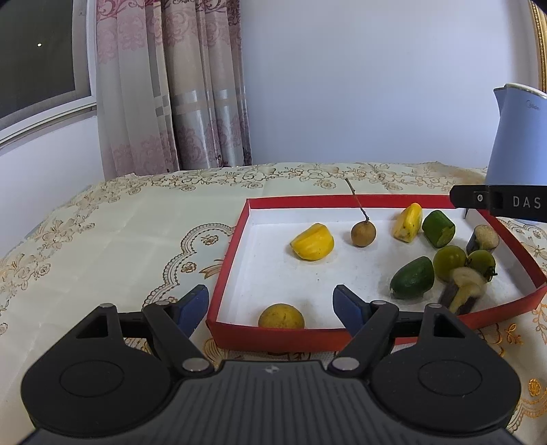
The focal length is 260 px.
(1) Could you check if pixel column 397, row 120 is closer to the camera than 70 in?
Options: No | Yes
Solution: Yes
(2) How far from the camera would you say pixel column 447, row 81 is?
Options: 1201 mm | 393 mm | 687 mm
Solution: 687 mm
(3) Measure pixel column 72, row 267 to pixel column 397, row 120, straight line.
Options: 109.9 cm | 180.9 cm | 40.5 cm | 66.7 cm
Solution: 109.9 cm
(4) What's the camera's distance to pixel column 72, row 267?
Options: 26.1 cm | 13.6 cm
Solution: 26.1 cm
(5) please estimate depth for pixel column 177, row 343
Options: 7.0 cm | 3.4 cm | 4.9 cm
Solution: 7.0 cm
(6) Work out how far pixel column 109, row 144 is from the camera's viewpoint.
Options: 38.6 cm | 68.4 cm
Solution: 68.4 cm
